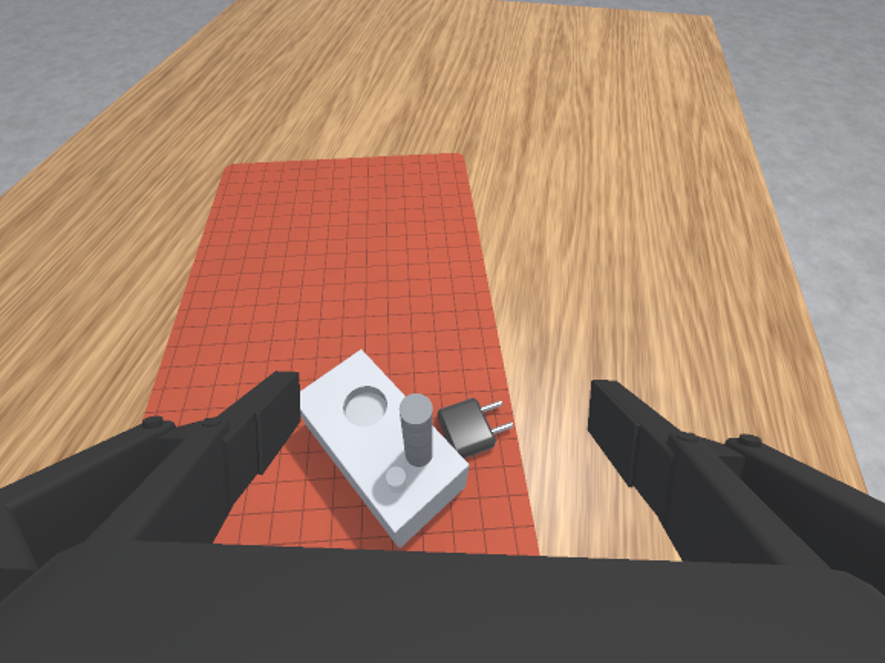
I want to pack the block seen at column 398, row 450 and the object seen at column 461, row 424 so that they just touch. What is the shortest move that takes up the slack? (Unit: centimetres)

0.7

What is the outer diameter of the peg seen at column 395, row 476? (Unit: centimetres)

1.2

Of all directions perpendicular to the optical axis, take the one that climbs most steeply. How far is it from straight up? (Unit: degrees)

55

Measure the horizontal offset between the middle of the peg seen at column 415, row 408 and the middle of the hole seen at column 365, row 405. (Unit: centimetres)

5.0

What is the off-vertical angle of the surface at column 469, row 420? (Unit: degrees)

90

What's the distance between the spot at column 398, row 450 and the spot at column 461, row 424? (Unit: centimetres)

6.3

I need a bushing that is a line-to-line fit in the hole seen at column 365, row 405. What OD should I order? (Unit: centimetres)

3.0

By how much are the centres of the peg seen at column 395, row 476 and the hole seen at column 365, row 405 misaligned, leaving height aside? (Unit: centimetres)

5.8

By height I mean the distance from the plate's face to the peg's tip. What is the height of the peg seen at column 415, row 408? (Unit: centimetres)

6.6

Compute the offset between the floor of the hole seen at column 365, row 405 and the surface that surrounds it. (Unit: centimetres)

1.0

